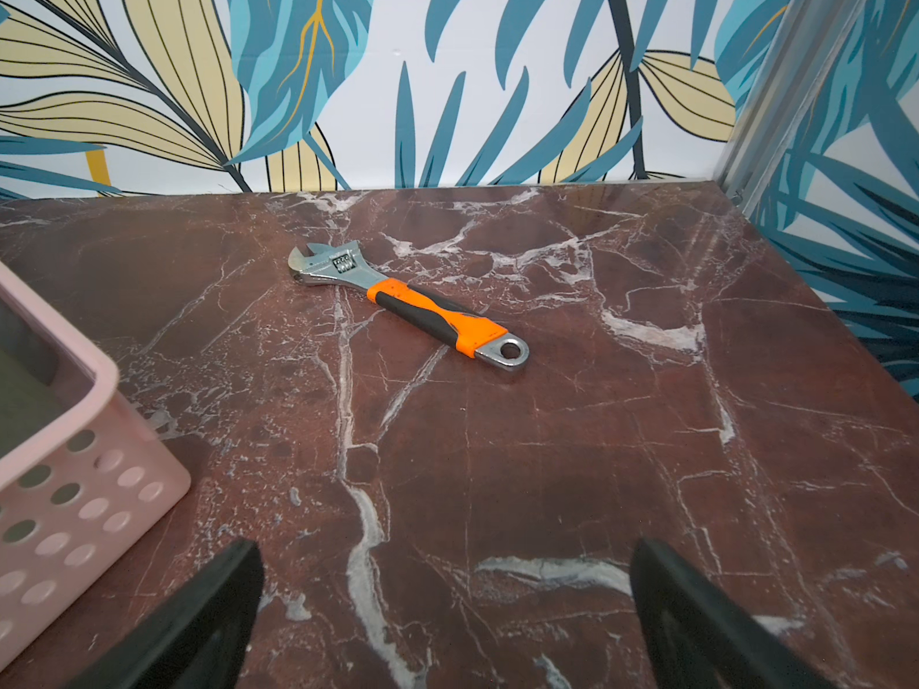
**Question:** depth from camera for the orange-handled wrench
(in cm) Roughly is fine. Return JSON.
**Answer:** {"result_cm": 25}

